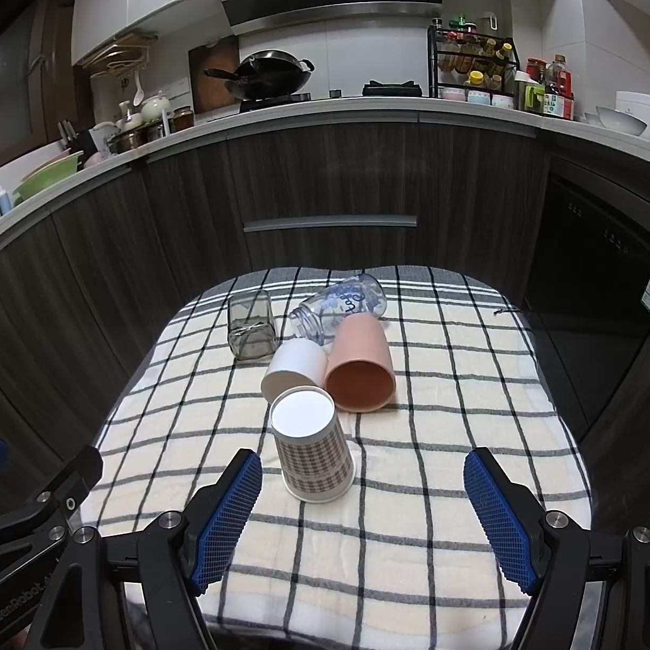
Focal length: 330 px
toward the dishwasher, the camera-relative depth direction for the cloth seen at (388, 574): farther
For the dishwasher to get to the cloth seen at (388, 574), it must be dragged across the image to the left.
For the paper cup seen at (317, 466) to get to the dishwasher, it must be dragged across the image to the right.
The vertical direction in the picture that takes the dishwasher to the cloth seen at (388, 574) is down.
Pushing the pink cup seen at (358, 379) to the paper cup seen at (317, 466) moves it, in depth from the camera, closer
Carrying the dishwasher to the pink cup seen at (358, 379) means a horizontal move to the left in the frame.
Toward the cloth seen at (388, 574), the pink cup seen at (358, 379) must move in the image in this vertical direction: down.
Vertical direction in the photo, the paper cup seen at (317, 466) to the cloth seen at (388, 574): down.
